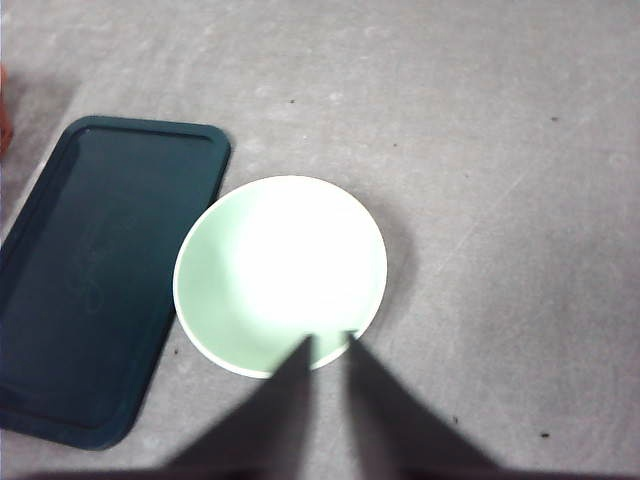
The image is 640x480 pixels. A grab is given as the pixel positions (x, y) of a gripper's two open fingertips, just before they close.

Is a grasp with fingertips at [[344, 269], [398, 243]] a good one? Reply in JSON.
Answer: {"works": true}

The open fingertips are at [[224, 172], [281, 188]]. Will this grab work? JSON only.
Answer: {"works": false, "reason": "finger_hits_object"}

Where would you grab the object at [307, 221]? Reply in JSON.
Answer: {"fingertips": [[171, 256], [250, 257]]}

